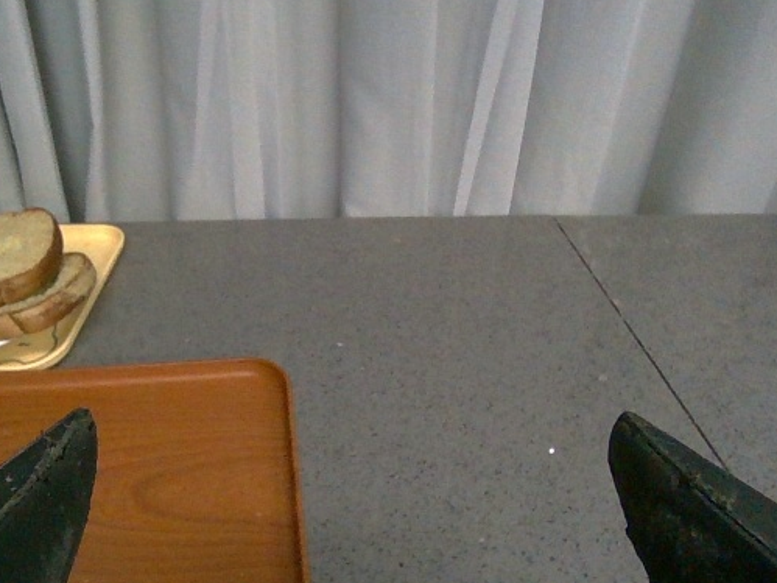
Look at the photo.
1. I need to point straight at the brown wood-grain tray located at [193, 566]. How much left/right, how much up/down?
6.8 cm left and 23.2 cm down, roughly.
2. From the fingertips, how far forward (along the gripper axis) is the brown wood-grain tray located at [193, 566]?
The brown wood-grain tray located at [193, 566]: 14.1 cm.
